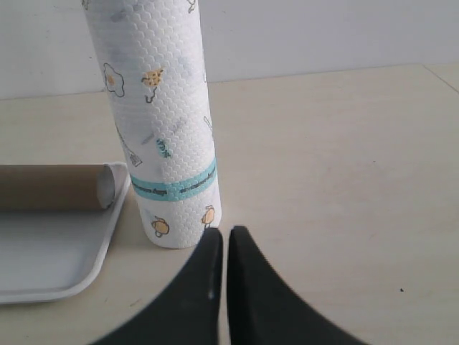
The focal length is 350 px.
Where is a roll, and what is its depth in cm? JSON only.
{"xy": [147, 41], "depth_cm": 23.7}
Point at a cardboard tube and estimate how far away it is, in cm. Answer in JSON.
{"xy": [29, 187], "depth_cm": 37.3}
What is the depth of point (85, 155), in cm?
50.2
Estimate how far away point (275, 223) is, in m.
0.366
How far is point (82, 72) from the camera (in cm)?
66.2
